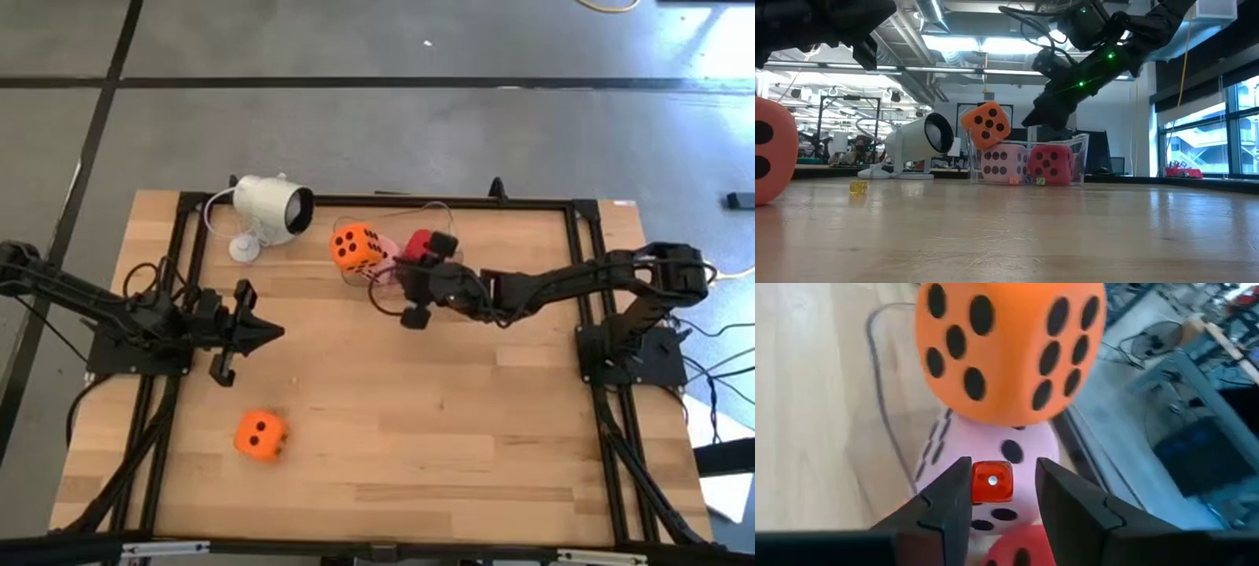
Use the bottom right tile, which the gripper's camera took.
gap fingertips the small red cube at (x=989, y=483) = 0.5 inches
